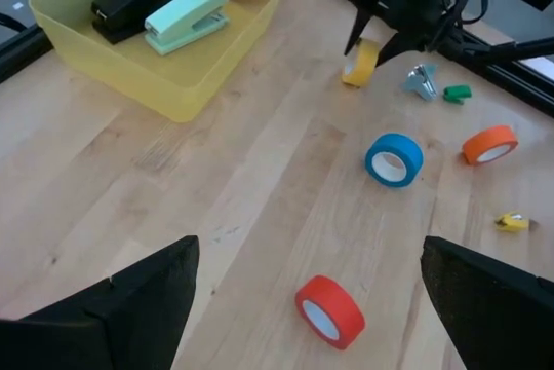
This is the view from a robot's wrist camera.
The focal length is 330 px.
can you tell me if the blue tape is down or up from the red tape roll at column 327, row 307 in the picture? Answer: up
Seen in this image, does the small stapler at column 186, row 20 lie left or right of the gripper? Answer: left
For the yellow tape roll at column 359, row 68 to reach the location of the small stapler at column 186, row 20, what distances along the camera's left/right, up/down and forward/back are needed? I need it in centimetres. Answer: left by 22.3 cm / up by 4.4 cm / back by 4.4 cm
Where is the red tape roll at column 327, row 307 relative to the small stapler in the image, left or right? Answer: right
To line the gripper up with the blue tape along the image's horizontal axis, should it move left or right? Answer: right
